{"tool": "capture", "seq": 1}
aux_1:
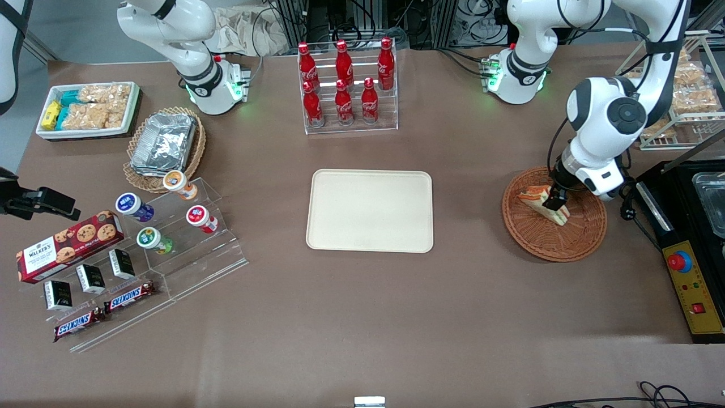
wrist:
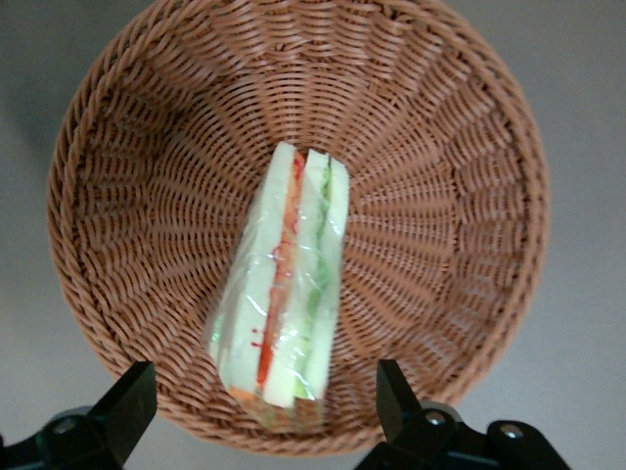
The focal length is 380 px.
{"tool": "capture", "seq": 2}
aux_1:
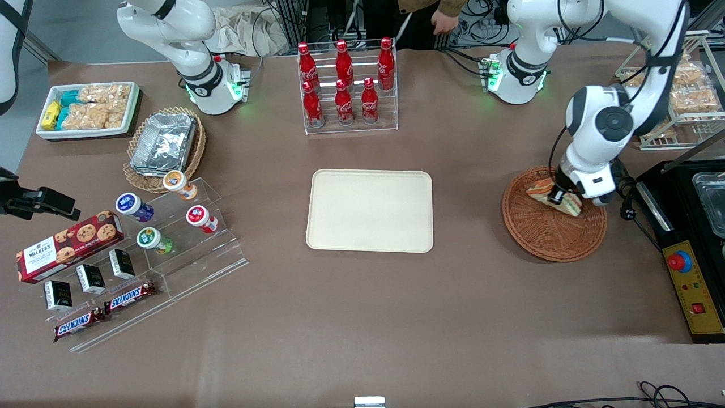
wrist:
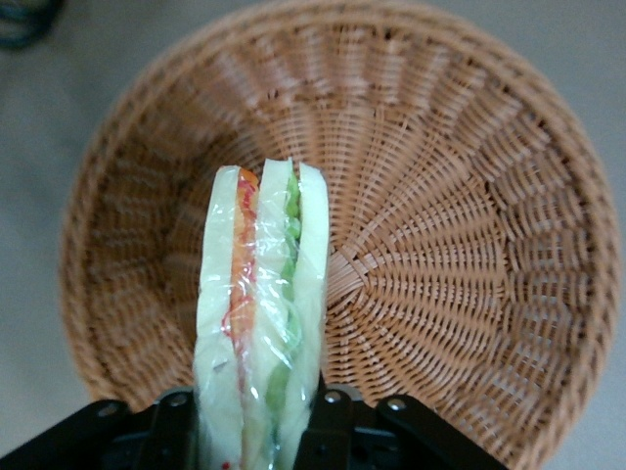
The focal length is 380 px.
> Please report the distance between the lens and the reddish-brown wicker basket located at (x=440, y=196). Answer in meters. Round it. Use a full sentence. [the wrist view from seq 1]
The camera sees the reddish-brown wicker basket located at (x=440, y=196) at a depth of 0.26 m.
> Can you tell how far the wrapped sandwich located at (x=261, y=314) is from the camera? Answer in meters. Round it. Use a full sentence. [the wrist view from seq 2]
From the look of it, the wrapped sandwich located at (x=261, y=314) is 0.12 m from the camera.
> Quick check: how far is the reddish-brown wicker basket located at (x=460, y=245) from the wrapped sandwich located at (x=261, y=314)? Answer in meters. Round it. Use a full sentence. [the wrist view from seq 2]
Measured in 3D, the distance from the reddish-brown wicker basket located at (x=460, y=245) to the wrapped sandwich located at (x=261, y=314) is 0.16 m.
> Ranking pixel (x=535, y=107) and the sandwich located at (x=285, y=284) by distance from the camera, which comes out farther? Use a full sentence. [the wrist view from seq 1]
Of pixel (x=535, y=107) and the sandwich located at (x=285, y=284), the one farther from the camera is pixel (x=535, y=107).
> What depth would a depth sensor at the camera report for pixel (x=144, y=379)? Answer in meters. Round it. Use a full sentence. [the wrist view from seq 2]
The camera sees pixel (x=144, y=379) at a depth of 0.22 m.
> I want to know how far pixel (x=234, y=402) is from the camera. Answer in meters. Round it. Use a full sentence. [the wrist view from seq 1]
The depth of pixel (x=234, y=402) is 0.25 m.
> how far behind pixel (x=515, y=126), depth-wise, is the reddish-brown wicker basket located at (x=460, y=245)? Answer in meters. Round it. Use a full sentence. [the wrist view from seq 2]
Along the optical axis, the reddish-brown wicker basket located at (x=460, y=245) is offset behind pixel (x=515, y=126) by 0.03 m.
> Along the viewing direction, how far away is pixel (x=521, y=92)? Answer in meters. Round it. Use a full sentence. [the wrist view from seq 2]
The camera depth at pixel (x=521, y=92) is 0.19 m.
